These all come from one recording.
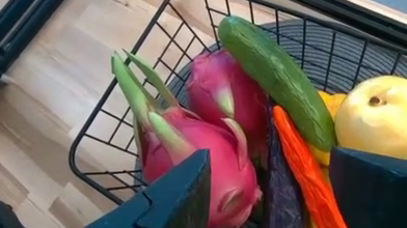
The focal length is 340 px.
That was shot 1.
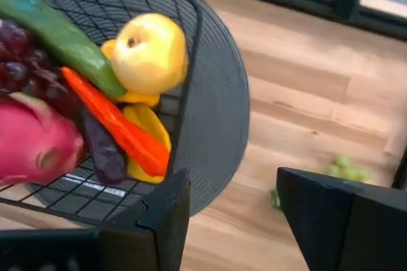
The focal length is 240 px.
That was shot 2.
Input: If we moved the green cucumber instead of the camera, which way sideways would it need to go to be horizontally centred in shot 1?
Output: left
